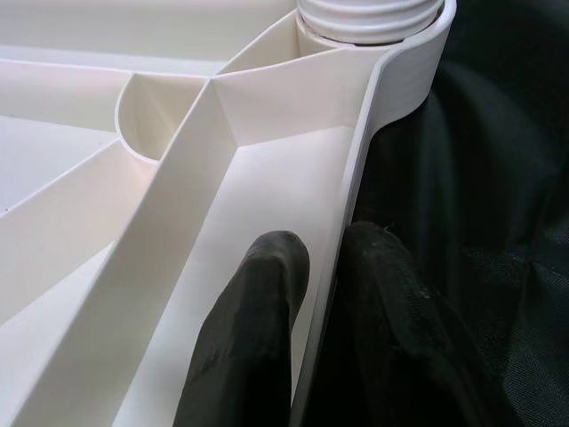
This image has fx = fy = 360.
Q1. Is the surface at (x=159, y=359) at a shallower depth than the surface at (x=546, y=114)?
A1. Yes

Q2. From where the camera sits, does the surface at (x=530, y=38) lie nearer than the surface at (x=263, y=191)?
A2. No

Q3. What is the distance between the camera and the surface at (x=187, y=256)? [m]
A3. 0.128

